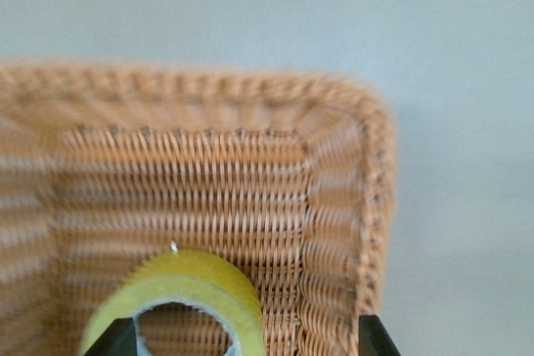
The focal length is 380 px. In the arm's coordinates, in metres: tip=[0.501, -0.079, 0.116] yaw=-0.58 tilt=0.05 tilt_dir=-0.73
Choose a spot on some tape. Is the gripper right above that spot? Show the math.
Tape: at (212, 287)
Where the gripper would land: (248, 252)
Offset right in the picture: about -0.020 m
Offset up in the picture: about -0.006 m
Picture right, in the arm's axes = (cos(yaw), sin(yaw)) = (cos(-0.58), sin(-0.58)) = (0.836, -0.548)
Picture up, in the arm's axes = (-sin(yaw), cos(yaw)) = (0.548, 0.836)
Move = offset right * picture right + offset up * picture up = -0.020 * (0.836, -0.548) + (-0.006) * (0.548, 0.836) = (-0.020, 0.006) m
New position = tip + move = (0.501, -0.079) + (-0.020, 0.006) = (0.481, -0.073) m
Distance to move = sqrt((-0.020)^2 + 0.006^2) = 0.021 m
Lined up (within 0.02 m)? 0.021 >= 0.02, so no
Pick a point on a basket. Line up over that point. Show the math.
Basket: at (373, 155)
Where the gripper would land: (248, 252)
Offset right in the picture: about 0.068 m
Offset up in the picture: about 0.070 m
Picture right, in the arm's axes = (cos(yaw), sin(yaw)) = (cos(-0.58), sin(-0.58)) = (0.836, -0.548)
Picture up, in the arm's axes = (-sin(yaw), cos(yaw)) = (0.548, 0.836)
Move = offset right * picture right + offset up * picture up = 0.068 * (0.836, -0.548) + 0.070 * (0.548, 0.836) = (0.095, 0.021) m
New position = tip + move = (0.501, -0.079) + (0.095, 0.021) = (0.596, -0.058) m
Distance to move = sqrt(0.095^2 + 0.021^2) = 0.097 m
Lined up before moving (within 0.02 m)? 0.097 >= 0.02, so no
